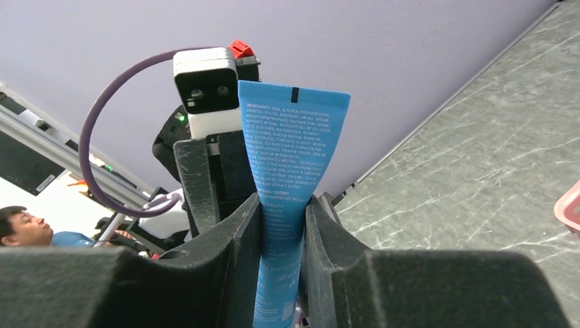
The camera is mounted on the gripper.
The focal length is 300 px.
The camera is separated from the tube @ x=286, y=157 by 12.6 cm.
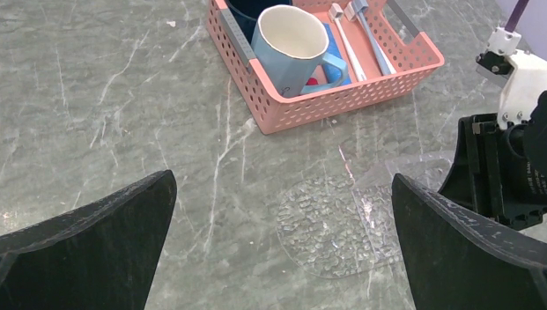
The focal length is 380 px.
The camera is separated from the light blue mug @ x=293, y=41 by 44.7 cm.
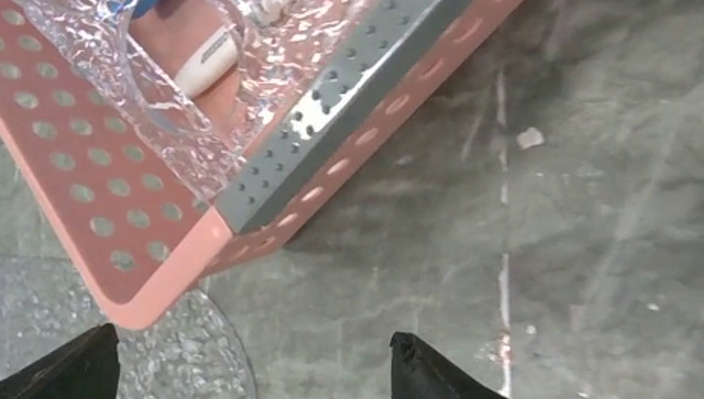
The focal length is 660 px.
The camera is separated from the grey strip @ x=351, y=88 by 14.5 cm.
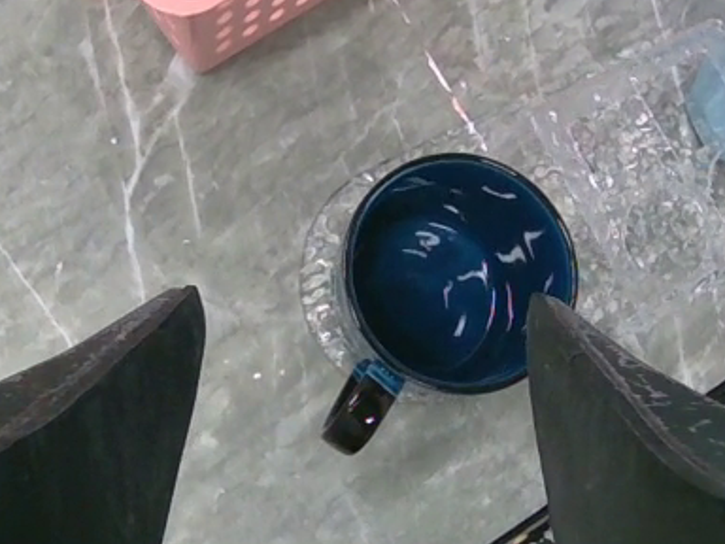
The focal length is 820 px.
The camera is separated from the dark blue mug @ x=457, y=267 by 37.2 cm.
